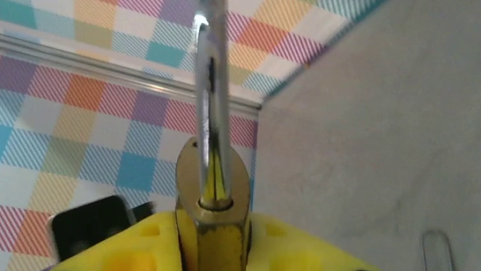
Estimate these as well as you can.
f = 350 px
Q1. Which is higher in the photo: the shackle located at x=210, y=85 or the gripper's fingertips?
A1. The shackle located at x=210, y=85 is higher in the photo.

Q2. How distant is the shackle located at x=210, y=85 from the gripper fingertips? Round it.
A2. I estimate 5 cm.

